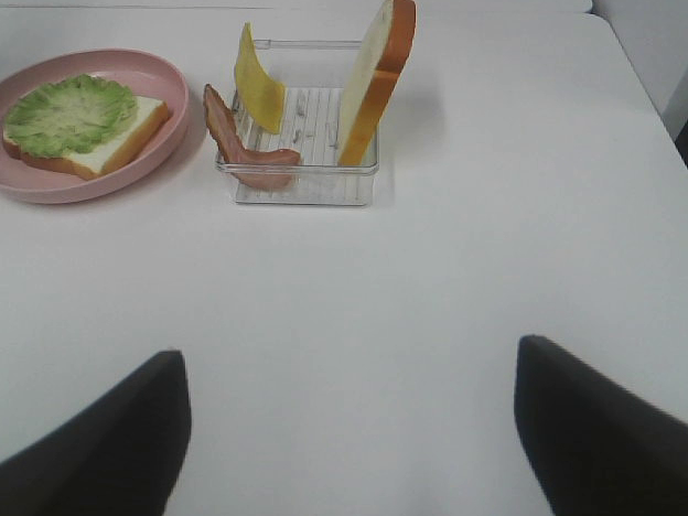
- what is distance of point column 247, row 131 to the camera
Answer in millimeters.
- ~515 mm
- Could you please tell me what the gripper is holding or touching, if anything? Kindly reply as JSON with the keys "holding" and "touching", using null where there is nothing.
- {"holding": null, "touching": null}
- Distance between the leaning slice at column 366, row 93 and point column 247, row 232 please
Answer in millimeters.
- ~149 mm
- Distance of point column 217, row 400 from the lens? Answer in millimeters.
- ~368 mm
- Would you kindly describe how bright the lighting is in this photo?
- Bright and fairly even
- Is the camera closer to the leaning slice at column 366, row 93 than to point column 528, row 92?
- Yes
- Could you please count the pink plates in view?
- Just one
